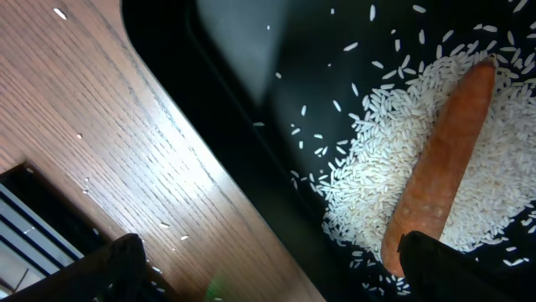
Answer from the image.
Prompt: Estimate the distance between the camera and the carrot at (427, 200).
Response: 0.143 m

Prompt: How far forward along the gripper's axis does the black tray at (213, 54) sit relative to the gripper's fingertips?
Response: 0.083 m

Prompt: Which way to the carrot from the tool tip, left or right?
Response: Right

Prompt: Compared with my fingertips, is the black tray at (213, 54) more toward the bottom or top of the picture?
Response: Top

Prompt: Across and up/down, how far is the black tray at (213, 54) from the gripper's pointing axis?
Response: Left 0.030 m, up 0.055 m

